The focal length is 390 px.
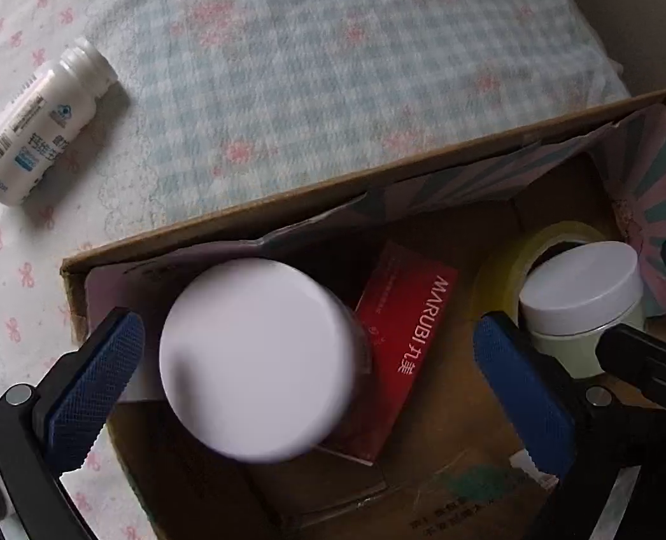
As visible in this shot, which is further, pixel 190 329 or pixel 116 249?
pixel 190 329

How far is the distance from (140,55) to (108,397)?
0.711ft

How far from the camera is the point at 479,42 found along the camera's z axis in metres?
0.24

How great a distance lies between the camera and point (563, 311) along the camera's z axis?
15.6cm

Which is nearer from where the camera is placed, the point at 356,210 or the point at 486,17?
the point at 356,210

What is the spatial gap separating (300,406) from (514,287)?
0.417 ft

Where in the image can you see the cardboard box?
(374, 201)

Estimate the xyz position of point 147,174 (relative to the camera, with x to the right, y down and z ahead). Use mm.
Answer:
(-107, -52, 203)

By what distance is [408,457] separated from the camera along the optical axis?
0.706 feet

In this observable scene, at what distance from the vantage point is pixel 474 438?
0.719 ft

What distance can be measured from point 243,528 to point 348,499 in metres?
0.07

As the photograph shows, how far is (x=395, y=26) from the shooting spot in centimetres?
23.0

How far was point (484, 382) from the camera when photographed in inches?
8.80

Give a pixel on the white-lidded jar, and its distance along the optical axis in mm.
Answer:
(256, 360), 126 mm

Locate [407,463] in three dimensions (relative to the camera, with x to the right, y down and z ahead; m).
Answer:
(0.045, 0.119, 0.215)

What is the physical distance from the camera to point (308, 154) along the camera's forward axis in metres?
0.22

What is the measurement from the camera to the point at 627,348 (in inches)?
4.28

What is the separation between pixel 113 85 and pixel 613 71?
41.2 cm

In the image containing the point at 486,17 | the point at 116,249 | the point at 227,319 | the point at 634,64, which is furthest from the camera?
the point at 634,64
